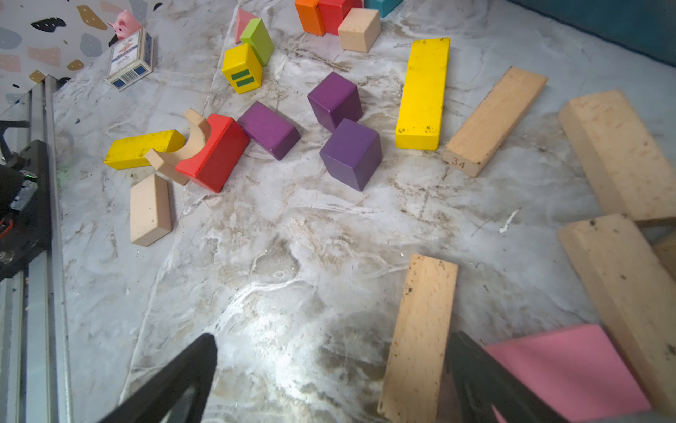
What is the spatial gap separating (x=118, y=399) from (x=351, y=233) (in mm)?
196

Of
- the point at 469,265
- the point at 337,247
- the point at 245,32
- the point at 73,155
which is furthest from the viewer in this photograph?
the point at 73,155

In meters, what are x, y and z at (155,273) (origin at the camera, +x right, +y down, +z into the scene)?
(-0.150, 0.049, 0.199)

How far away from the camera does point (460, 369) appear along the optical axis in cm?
8.7

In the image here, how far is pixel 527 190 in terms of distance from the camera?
14.3cm

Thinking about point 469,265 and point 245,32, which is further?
point 245,32

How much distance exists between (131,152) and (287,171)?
0.595 ft

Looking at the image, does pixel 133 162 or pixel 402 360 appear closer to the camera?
pixel 402 360

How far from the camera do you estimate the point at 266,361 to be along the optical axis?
0.484ft

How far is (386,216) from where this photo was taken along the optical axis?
0.530 feet

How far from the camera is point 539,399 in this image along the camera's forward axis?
6.3 centimetres

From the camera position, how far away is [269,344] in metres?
0.151

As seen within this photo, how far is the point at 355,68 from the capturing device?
0.224m

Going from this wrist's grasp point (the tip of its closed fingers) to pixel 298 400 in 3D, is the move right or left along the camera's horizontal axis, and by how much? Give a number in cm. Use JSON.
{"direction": "left", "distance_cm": 2.0}

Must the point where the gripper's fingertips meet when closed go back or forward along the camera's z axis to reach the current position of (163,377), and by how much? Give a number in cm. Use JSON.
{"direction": "back", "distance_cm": 2.5}

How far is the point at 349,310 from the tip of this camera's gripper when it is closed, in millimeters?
52

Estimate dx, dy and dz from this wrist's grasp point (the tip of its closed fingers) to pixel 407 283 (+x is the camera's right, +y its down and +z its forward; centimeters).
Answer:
(4.0, -1.3, 3.3)

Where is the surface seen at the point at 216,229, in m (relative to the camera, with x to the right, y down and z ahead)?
(-0.098, 0.015, 0.198)

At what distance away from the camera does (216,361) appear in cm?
9.7

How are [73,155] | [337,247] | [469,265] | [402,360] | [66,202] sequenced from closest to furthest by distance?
[402,360] < [469,265] < [337,247] < [66,202] < [73,155]

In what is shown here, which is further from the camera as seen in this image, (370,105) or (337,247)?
(370,105)

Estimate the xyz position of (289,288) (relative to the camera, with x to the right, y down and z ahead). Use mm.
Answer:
(-30, 50, 161)

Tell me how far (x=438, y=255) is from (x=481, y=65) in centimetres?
14.9

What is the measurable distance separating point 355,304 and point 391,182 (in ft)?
0.267

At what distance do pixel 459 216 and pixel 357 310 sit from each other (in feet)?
0.275

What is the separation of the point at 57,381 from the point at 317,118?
285 millimetres

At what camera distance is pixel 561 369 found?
10.0cm
